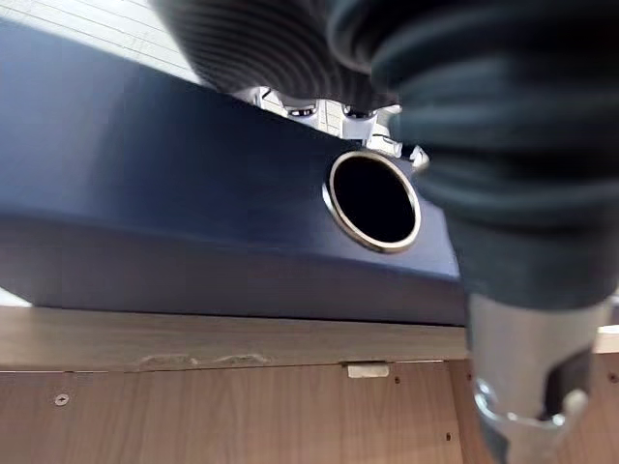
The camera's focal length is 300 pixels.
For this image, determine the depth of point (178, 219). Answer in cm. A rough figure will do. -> 7 cm
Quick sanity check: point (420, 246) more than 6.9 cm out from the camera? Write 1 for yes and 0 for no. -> 1
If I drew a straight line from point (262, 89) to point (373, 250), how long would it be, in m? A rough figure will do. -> 0.07 m
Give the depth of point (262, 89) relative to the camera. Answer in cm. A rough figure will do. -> 11 cm
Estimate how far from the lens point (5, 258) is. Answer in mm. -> 77 mm
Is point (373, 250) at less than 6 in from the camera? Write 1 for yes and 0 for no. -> 1
